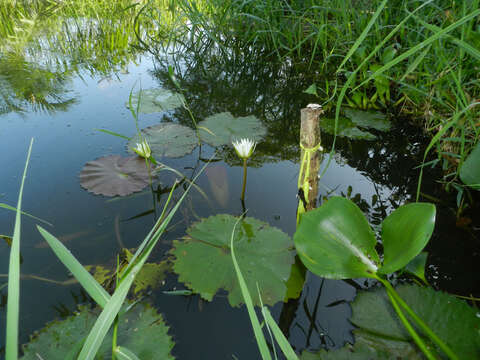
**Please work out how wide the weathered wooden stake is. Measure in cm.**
4 cm

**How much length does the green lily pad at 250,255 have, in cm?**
26 cm

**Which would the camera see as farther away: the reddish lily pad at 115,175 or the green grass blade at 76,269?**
The reddish lily pad

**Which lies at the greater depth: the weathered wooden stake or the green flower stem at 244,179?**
The green flower stem

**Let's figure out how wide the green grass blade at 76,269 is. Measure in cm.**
2 cm

